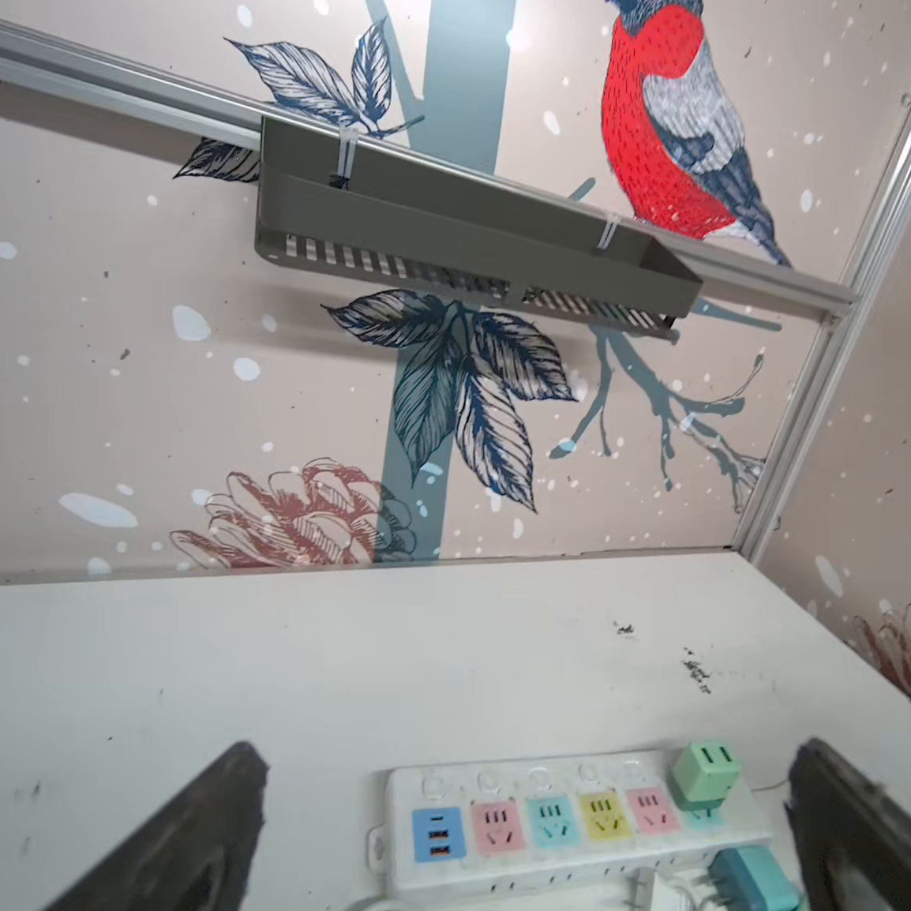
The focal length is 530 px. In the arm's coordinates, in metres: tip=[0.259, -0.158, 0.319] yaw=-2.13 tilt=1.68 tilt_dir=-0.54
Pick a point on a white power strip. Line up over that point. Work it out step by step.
White power strip: at (573, 819)
Going straight down, the gripper lands: below the picture
Offset right in the picture ≈ 0.108 m
Offset up in the picture ≈ 0.210 m
Picture right, in the arm's axes = (cos(yaw), sin(yaw)) = (cos(-2.13), sin(-2.13)) = (-0.531, -0.848)
Picture up, in the arm's axes = (-sin(yaw), cos(yaw)) = (0.848, -0.531)
Move = offset right * picture right + offset up * picture up = 0.108 * (-0.531, -0.848) + 0.210 * (0.848, -0.531) = (0.121, -0.203) m
New position = tip + move = (0.259, -0.158) + (0.121, -0.203) = (0.380, -0.361) m
Length of the move = sqrt(0.121^2 + (-0.203)^2) = 0.236 m
Lined up already (within 0.02 m)? 0.236 >= 0.02, so no
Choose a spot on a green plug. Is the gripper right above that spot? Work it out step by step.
Green plug: at (703, 766)
Going straight down, the gripper lands: below the picture
Offset right in the picture ≈ 0.199 m
Offset up in the picture ≈ 0.230 m
Picture right, in the arm's axes = (cos(yaw), sin(yaw)) = (cos(-2.13), sin(-2.13)) = (-0.531, -0.848)
Picture up, in the arm's axes = (-sin(yaw), cos(yaw)) = (0.848, -0.531)
Move = offset right * picture right + offset up * picture up = 0.199 * (-0.531, -0.848) + 0.230 * (0.848, -0.531) = (0.089, -0.291) m
New position = tip + move = (0.259, -0.158) + (0.089, -0.291) = (0.348, -0.449) m
Length of the move = sqrt(0.089^2 + (-0.291)^2) = 0.304 m
Lined up (within 0.02 m)? 0.304 >= 0.02, so no
